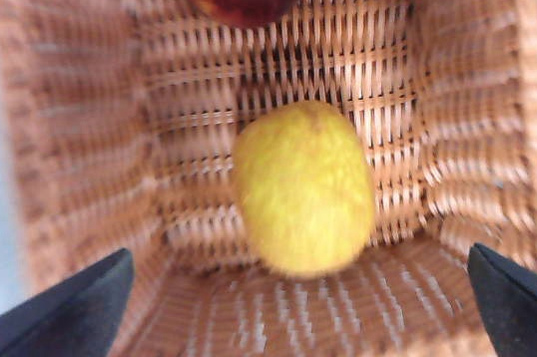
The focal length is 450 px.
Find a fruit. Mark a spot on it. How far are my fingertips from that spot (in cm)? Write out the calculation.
Where the fingertips would meet: pixel (306, 258), depth ≈ 12.3 cm
Fruit: pixel (302, 183), depth ≈ 17.5 cm
Forward = object depth − fingertip depth = 17.5 − 12.3 = 5.2 cm
Right of the fingertips ≈ -0.1 cm
Down from the fingertips ≈ -1.7 cm
Total distance = √(forward² + right² + down²) = √(5.2² + (-0.1)² + (-1.7)²) = 5.5 cm
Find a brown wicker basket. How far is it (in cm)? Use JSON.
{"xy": [130, 92], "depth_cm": 20.3}
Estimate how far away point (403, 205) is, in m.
0.23
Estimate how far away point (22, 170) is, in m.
0.15
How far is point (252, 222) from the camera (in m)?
0.18
